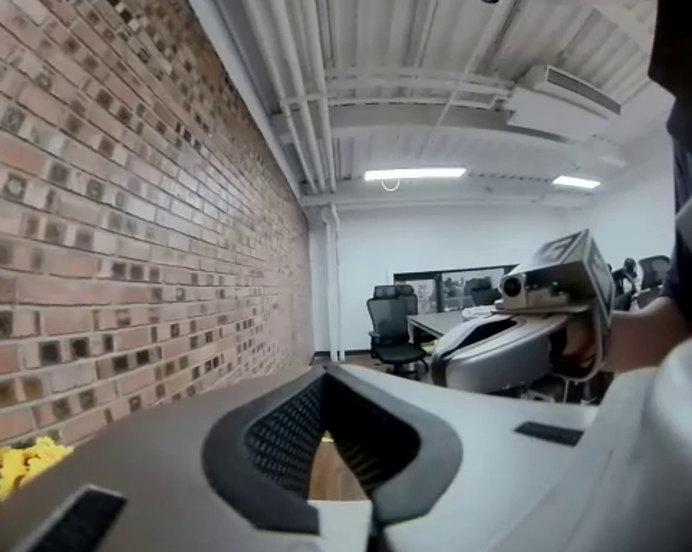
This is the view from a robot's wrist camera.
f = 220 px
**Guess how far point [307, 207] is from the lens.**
~306.8 centimeters

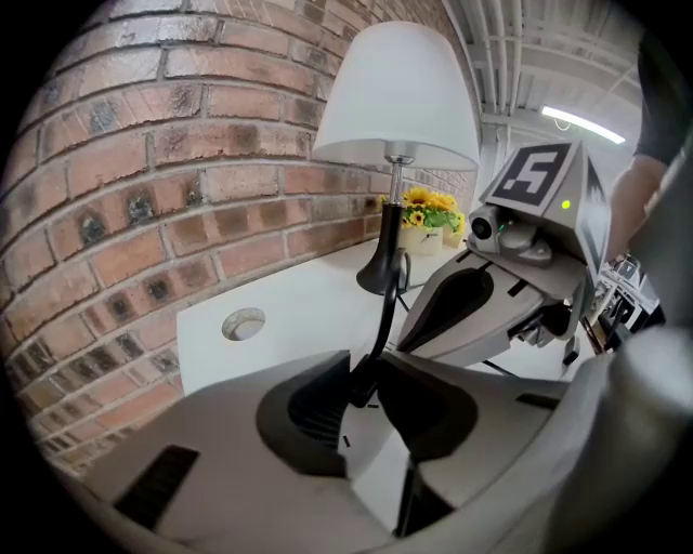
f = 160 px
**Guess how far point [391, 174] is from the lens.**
~45.7 centimeters

